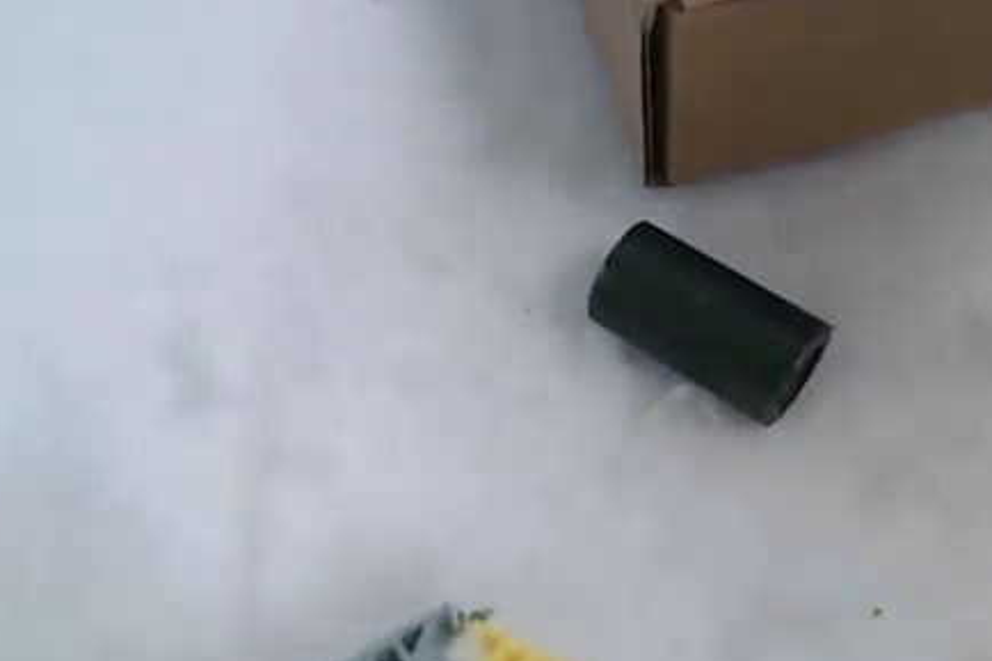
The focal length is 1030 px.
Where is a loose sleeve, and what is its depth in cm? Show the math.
Location: (707, 321)
Endpoints: (604, 265), (807, 381)
Size in the image = sqrt((807 - 604)^2 + (381 - 265)^2) = 234 px
Physical size ≈ 3.8 cm
Distance = focal length * physical size / size in the image = 1030 * 3.8 / 234 = 16.7 cm
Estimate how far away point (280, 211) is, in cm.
20.4
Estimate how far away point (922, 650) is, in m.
0.154
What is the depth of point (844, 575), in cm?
16.0
